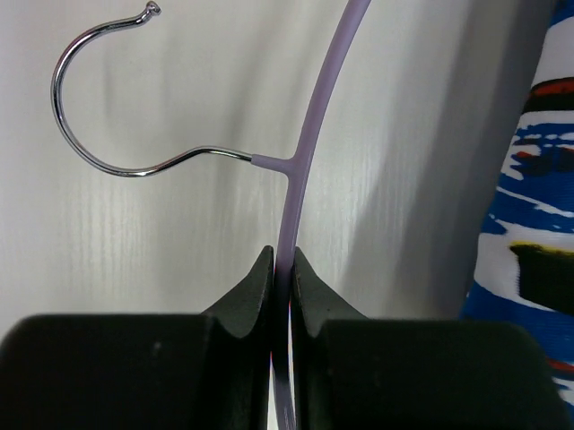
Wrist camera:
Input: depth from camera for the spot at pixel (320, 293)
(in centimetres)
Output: About 9.8 cm from the camera.
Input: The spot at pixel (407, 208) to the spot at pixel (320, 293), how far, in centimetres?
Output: My estimate is 11.0 cm.
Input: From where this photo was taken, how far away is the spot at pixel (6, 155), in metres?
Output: Close to 0.162 m.
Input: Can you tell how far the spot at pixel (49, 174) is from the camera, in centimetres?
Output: Around 16.5 cm.
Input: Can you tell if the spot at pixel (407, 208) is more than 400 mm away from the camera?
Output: no
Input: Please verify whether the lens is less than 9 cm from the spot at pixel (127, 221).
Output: no
